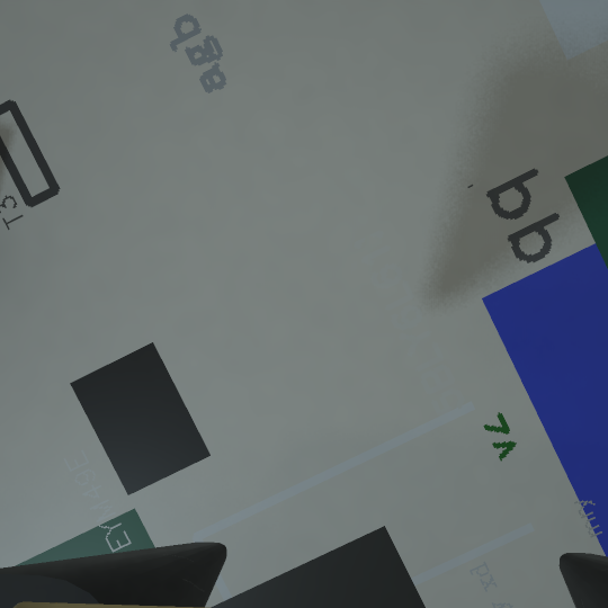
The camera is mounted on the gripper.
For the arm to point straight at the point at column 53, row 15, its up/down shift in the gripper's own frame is 0.13 m up.
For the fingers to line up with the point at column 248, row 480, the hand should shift 0.04 m to the left.
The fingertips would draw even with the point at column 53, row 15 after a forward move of 0.06 m.
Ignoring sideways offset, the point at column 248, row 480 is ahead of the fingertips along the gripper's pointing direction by 0.06 m.
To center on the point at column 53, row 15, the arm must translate left.
